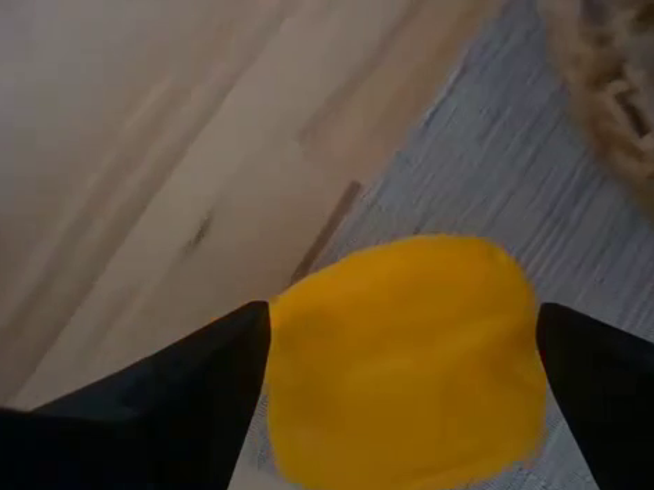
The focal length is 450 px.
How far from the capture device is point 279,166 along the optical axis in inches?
7.08

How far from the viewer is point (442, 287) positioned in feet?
0.444

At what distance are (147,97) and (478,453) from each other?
17.5 cm

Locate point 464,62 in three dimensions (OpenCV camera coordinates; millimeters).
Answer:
(57, -76, 182)

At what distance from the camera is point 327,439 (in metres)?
0.137

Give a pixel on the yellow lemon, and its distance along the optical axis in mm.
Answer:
(403, 363), 133 mm

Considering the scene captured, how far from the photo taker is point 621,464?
0.074 m

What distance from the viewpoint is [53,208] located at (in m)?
0.182

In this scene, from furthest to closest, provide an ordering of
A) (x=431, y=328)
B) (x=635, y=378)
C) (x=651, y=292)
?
1. (x=651, y=292)
2. (x=431, y=328)
3. (x=635, y=378)

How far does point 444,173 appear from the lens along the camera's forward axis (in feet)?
0.586

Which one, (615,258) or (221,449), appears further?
(615,258)

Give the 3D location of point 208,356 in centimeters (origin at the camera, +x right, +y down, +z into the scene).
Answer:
(-2.0, 1.9, 7.7)

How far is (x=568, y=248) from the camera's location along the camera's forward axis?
17.6 cm

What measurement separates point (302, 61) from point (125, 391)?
0.152 meters

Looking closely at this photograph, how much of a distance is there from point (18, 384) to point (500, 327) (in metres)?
0.175

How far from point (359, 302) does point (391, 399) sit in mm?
31

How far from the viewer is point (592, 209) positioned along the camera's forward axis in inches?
7.01
